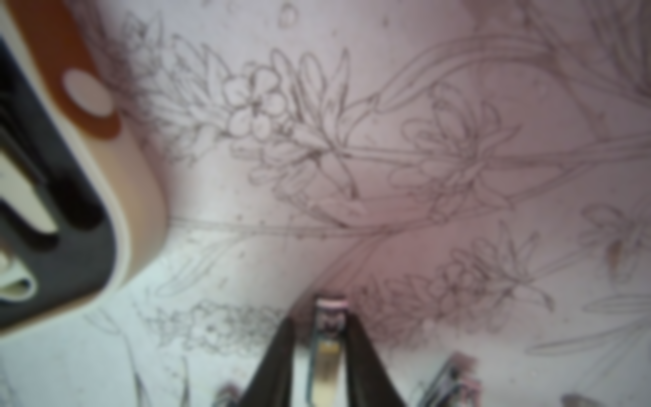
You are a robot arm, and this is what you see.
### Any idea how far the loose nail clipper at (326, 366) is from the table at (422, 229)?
6.6 cm

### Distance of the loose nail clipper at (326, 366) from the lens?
9.5 cm

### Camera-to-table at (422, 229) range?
8.8 cm

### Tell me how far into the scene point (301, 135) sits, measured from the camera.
7.9 cm

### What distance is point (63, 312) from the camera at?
7.3 cm

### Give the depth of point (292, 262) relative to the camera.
9.0 cm

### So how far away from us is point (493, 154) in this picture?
8.2 cm

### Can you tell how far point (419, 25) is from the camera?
7.2 cm

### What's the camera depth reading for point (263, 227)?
8.6 cm

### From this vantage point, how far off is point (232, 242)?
8.7 cm

